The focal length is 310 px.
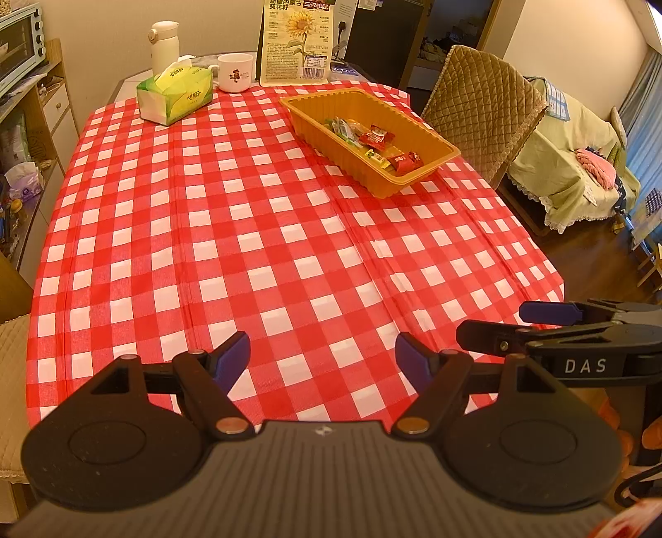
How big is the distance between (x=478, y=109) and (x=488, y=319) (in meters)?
0.887

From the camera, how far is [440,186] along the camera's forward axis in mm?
523

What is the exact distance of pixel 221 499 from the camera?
38 millimetres

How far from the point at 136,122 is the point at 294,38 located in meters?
0.430

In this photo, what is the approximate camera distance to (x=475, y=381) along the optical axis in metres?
0.085

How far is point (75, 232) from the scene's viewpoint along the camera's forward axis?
33.0 cm

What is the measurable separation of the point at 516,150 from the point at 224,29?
4.176ft

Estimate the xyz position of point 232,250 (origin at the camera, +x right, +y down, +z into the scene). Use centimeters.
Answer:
(-10.9, -1.3, 36.1)

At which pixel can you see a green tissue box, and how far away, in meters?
(176, 97), 0.478 meters

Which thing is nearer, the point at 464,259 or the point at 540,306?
the point at 540,306

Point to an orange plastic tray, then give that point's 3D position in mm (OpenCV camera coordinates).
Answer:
(435, 139), at (209, -229, 517)

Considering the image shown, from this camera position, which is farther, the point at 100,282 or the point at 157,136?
the point at 157,136

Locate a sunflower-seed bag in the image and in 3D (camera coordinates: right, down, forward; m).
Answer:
(298, 42), at (-0.061, -0.554, 0.633)

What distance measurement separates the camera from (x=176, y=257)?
0.340 meters

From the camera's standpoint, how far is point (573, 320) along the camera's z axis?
0.602ft

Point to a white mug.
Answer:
[235, 73]

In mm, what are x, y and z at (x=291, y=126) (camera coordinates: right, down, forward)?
(-59, -259, 549)

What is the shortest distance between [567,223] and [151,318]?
2174mm

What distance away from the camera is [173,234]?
359 millimetres

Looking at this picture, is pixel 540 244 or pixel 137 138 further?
pixel 540 244

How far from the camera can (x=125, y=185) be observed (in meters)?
0.398

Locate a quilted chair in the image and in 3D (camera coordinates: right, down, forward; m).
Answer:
(484,112), at (0.569, -0.527, 0.886)

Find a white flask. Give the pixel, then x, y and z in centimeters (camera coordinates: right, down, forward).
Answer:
[164, 46], at (-34.9, -47.7, 49.1)
